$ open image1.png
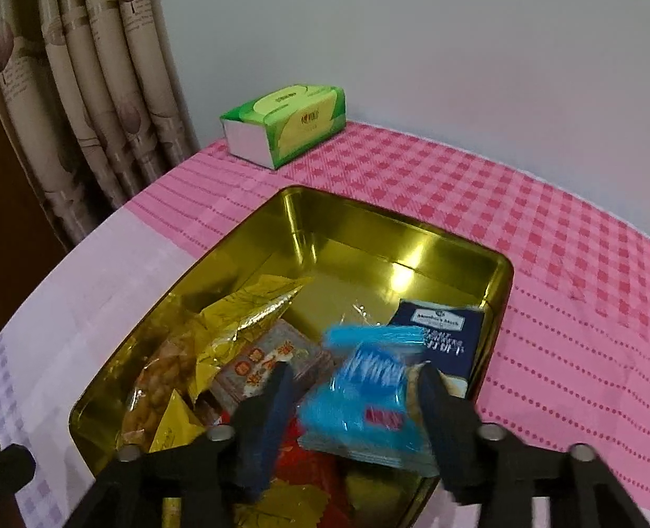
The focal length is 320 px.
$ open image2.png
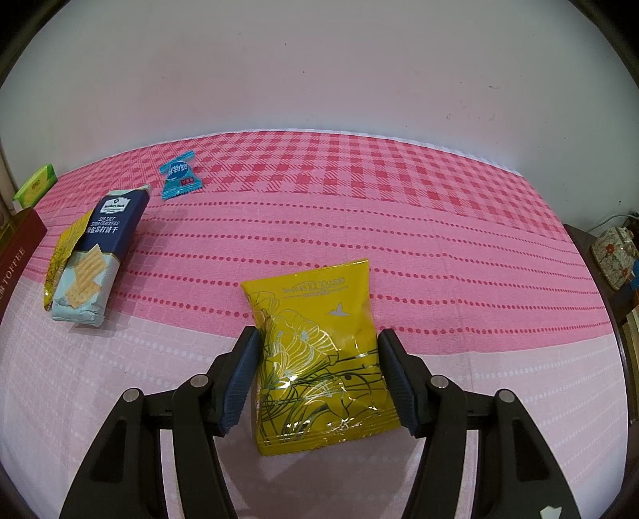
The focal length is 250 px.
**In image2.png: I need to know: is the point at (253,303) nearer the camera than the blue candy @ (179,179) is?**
Yes.

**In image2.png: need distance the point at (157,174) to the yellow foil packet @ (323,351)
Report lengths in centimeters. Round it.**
I get 30cm.

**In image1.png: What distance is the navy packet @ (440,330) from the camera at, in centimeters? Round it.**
Roughly 17cm.

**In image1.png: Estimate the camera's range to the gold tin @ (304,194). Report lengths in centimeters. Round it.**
About 25cm.

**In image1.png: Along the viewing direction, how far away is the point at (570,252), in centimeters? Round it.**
23cm.

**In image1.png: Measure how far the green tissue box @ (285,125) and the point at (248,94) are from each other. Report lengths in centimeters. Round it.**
Around 29cm.

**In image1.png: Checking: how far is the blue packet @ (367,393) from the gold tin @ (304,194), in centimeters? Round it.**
About 17cm.

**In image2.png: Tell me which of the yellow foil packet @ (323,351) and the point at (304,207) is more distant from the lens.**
The point at (304,207), it's more distant.

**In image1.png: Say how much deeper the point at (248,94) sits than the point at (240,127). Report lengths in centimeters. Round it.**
By about 20cm.

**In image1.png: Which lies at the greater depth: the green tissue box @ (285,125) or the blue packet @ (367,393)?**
The green tissue box is further away.

